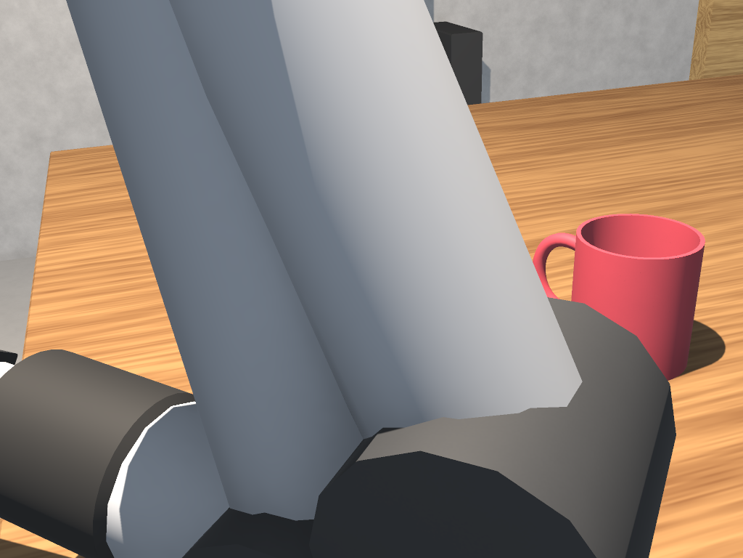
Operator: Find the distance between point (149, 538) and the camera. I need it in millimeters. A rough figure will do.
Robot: 247
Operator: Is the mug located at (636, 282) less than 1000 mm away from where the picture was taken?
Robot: yes
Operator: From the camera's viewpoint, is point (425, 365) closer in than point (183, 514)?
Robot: yes
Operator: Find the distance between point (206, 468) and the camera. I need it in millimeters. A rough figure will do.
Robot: 248
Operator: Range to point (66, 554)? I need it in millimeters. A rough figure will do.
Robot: 421
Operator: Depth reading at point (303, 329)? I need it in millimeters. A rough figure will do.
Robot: 199
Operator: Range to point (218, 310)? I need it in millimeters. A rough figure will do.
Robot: 197
